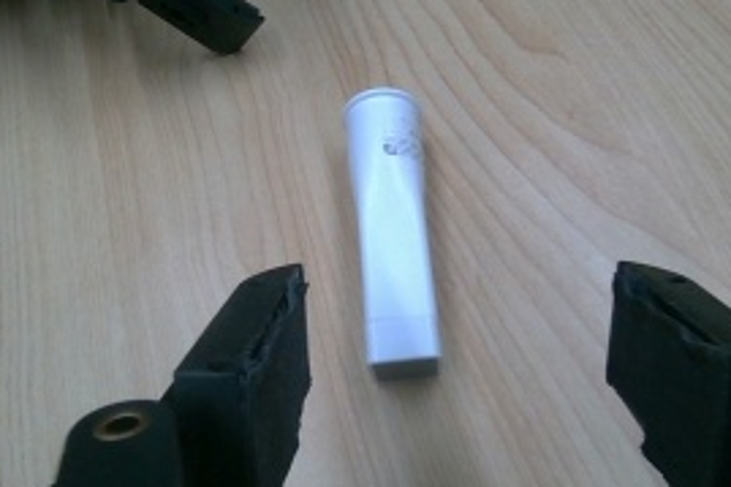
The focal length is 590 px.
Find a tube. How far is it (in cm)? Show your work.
Pixel: (389, 227)
Endpoints: (361, 235), (428, 229)
Apparent size = sqrt((428 - 361)**2 + (235 - 229)**2) = 67 px
Real size ~ 1.9 cm
Depth = focal length * real size / apparent size = 590 * 1.9 / 67 = 16.7 cm
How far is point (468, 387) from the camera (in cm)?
16.6
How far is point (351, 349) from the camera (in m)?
0.173
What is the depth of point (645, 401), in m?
0.086
